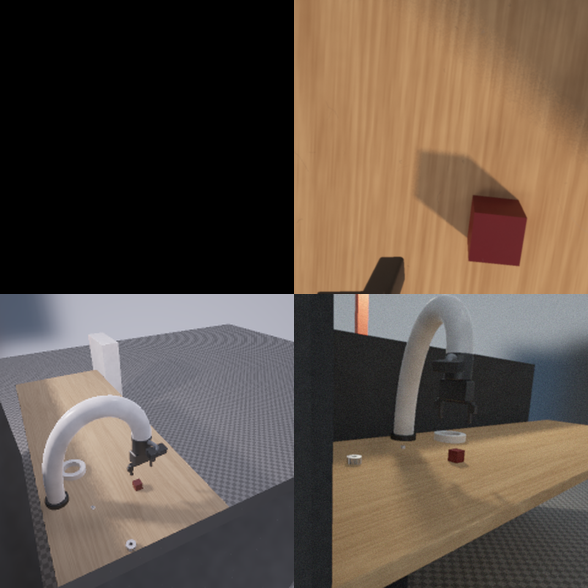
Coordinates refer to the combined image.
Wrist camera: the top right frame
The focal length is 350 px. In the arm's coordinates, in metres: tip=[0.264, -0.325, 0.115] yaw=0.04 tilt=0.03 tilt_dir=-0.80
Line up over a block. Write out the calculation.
Block: at (496, 231)
Where the gripper would land: (488, 177)
Gap right in the image ≈ 0.002 m
Gap up in the image ≈ -0.024 m
Image right, in the arm's axes = (cos(yaw), sin(yaw)) = (cos(0.04), sin(0.04)) = (0.999, 0.040)
Image up, in the arm's axes = (-sin(yaw), cos(yaw)) = (-0.040, 0.999)
Move = gap right × image right + gap up × image up = 0.002 × (0.999, 0.040) + (-0.024) × (-0.040, 0.999) = (0.003, -0.024) m
Goal = tip + move = (0.264, -0.325) + (0.003, -0.024) = (0.267, -0.349) m
Distance to move = √(0.003² + (-0.024)²) = 0.024 m
Lined up to begin with (within 0.02 m)? 0.024 ≥ 0.02, so no
